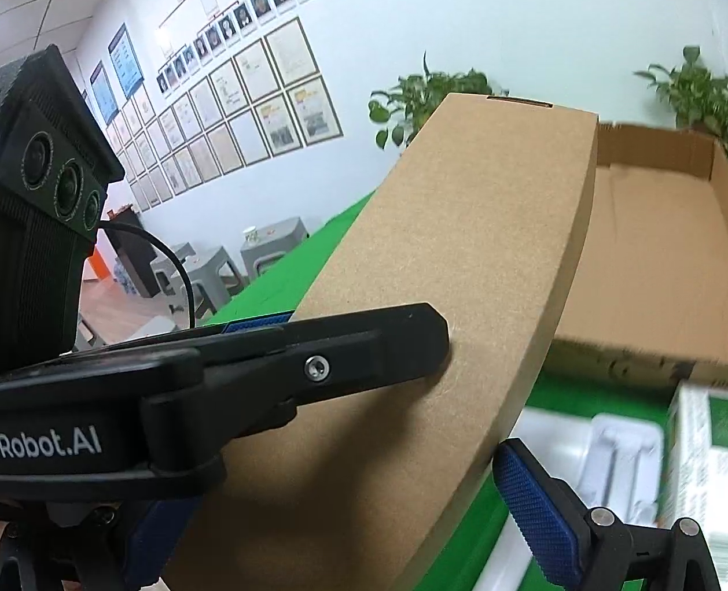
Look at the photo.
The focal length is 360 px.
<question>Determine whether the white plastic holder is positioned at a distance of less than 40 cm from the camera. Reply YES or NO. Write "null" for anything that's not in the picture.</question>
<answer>YES</answer>
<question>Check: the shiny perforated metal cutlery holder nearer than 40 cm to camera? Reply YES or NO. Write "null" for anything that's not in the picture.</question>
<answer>null</answer>
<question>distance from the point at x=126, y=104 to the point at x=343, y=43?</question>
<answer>220.0 cm</answer>
